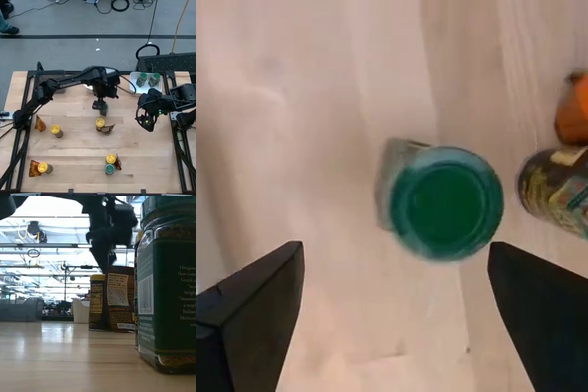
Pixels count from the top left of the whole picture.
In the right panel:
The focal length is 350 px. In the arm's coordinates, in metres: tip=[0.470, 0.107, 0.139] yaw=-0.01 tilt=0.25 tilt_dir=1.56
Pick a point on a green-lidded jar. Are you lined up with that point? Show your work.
Green-lidded jar: at (443, 203)
Going straight down, the gripper lands at: (393, 243)
Gap right in the picture ≈ 0.018 m
Gap up in the picture ≈ 0.015 m
Picture right, in the arm's axes = (cos(yaw), sin(yaw)) = (cos(-0.01), sin(-0.01)) = (1.000, -0.010)
Picture up, in the arm's axes = (-sin(yaw), cos(yaw)) = (0.010, 1.000)
Move = gap right × picture right + gap up × picture up = 0.018 × (1.000, -0.010) + 0.015 × (0.010, 1.000) = (0.018, 0.015) m
New position = tip + move = (0.470, 0.107) + (0.018, 0.015) = (0.488, 0.122) m
Distance to move = √(0.018² + 0.015²) = 0.023 m
Lined up (within 0.02 m)? 0.023 ≥ 0.02, so no
